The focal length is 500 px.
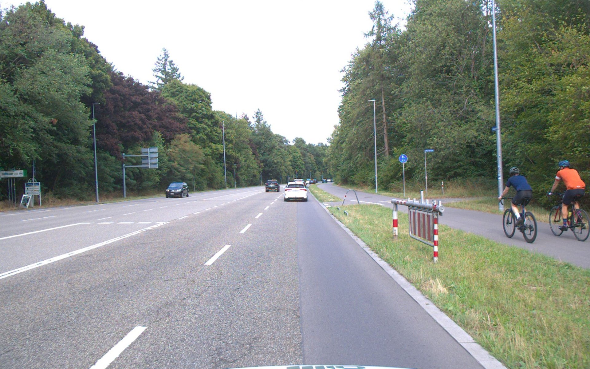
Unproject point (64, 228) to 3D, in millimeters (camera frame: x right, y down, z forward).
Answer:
(-8165, 1563, 17201)

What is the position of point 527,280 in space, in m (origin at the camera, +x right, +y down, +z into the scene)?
(3.59, 1.49, 7.82)

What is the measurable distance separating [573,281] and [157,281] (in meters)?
6.39

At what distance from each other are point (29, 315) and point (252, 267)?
4.01 meters

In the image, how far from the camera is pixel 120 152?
50.2m

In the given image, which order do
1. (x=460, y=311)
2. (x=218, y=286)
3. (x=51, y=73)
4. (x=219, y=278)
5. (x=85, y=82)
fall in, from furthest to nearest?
(x=85, y=82)
(x=51, y=73)
(x=219, y=278)
(x=218, y=286)
(x=460, y=311)

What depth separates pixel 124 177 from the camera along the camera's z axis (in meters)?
54.7

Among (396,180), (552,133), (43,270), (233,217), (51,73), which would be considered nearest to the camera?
(43,270)

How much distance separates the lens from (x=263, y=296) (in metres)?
6.84

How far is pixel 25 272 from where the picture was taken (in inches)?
350

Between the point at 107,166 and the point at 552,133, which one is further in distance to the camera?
the point at 107,166

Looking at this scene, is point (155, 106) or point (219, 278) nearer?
point (219, 278)

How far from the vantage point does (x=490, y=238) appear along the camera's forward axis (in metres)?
11.9

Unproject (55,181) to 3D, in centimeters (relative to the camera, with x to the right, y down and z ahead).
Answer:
(-2194, -1, 4462)

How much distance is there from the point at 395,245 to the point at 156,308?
7.01 m

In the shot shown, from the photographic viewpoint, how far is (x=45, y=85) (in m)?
33.3

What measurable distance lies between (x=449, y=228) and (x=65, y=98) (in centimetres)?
2958

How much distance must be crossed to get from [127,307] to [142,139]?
5450 centimetres

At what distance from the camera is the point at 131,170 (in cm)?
5681

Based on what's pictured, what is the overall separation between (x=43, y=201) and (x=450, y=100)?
33.4 m

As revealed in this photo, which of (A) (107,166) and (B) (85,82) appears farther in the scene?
(A) (107,166)

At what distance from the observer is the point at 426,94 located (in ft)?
137

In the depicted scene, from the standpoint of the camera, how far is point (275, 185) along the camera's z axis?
66085 millimetres
